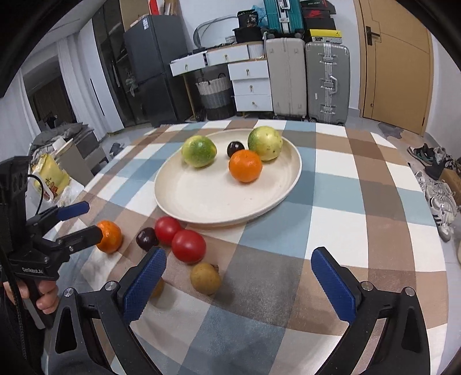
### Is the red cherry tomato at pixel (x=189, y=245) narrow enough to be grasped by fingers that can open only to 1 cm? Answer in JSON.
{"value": false}

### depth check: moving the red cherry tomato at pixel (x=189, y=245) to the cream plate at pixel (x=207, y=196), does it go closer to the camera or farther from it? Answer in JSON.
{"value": "farther"}

